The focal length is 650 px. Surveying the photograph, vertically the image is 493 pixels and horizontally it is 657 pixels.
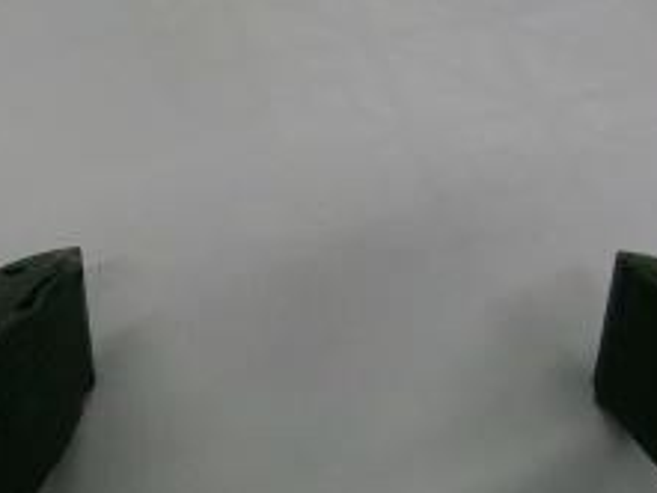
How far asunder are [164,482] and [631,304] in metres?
0.073

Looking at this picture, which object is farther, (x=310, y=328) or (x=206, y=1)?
(x=206, y=1)

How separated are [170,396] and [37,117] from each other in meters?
0.067

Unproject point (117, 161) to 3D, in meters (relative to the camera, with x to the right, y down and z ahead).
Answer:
(-0.043, -0.017, 0.127)

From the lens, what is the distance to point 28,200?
12.1 cm

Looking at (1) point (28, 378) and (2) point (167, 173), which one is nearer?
(1) point (28, 378)

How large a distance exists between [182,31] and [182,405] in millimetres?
86

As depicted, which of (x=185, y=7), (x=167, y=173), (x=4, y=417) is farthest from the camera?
(x=185, y=7)

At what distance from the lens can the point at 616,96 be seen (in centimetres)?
14.4

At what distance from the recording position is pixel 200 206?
12.4 cm

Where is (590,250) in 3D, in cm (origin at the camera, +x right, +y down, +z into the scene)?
(4.9, 0.1, 12.5)

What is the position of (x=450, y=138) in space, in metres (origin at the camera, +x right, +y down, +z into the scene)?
(0.025, -0.022, 0.136)

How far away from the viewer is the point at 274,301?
0.379 ft

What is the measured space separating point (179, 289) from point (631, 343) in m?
0.072

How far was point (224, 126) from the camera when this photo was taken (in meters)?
0.133

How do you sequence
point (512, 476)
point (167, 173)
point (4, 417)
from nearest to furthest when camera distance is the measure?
1. point (4, 417)
2. point (512, 476)
3. point (167, 173)

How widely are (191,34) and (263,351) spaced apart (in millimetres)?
77

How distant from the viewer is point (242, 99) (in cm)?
13.7

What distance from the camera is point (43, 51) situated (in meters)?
0.139

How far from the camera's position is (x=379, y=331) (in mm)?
114

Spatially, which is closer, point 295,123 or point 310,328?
point 310,328

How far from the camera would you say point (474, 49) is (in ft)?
0.487

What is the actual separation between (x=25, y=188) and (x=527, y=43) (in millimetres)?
114
